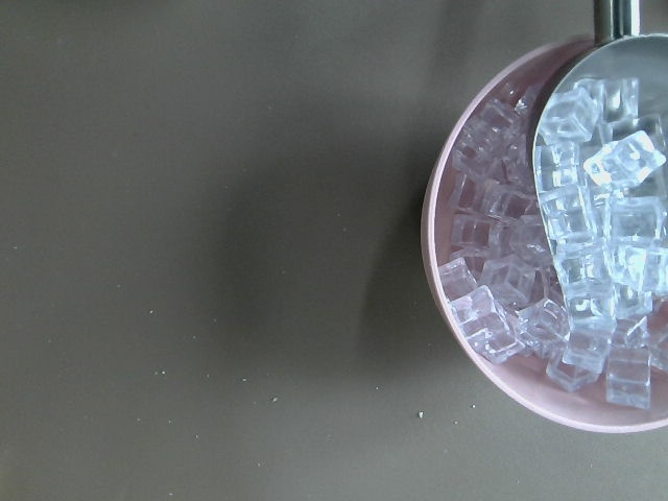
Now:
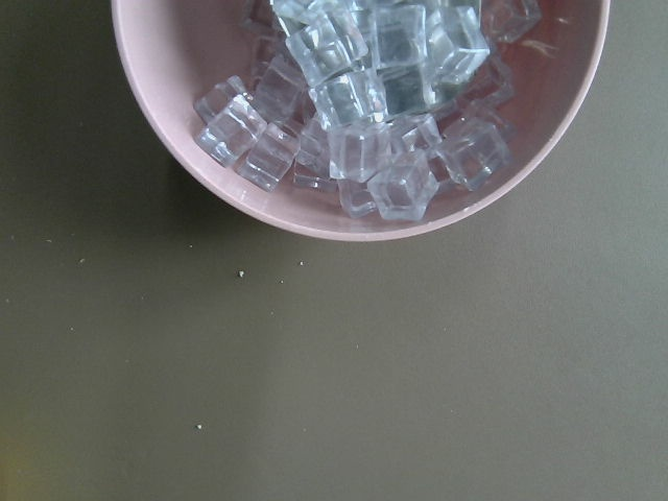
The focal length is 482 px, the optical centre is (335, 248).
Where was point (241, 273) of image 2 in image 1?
[420, 414]
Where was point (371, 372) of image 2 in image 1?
out of view
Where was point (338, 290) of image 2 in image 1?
[504, 431]
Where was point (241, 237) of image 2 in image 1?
[422, 381]
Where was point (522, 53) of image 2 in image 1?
out of view
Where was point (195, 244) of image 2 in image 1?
[381, 386]
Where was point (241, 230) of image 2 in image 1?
[423, 374]
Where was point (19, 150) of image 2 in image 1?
[222, 293]
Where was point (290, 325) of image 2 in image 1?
[461, 462]
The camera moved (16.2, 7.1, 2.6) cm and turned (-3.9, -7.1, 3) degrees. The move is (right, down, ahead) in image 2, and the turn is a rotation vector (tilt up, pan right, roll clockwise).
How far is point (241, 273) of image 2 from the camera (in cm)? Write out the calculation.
In image 1: (420, 414)
Lens distortion: small
Without the rotation = (420, 414) rotated by (3.9, 7.1, -3) degrees = (489, 376)
Parallax in x = 489 - 241 = 248 px
Pixels from centre = 489 - 335 = 154 px
Depth = (focal length * move right - pixels from centre * move ahead) / parallax = (482 * 16.2 - 154 * 2.6) / 248 = (7808.4 - 400.4) / 248 = 7408 / 248 = 29.9 cm
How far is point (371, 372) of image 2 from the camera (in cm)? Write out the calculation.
In image 1: out of view, so can't triangulate
Depth ~ 30.1 cm
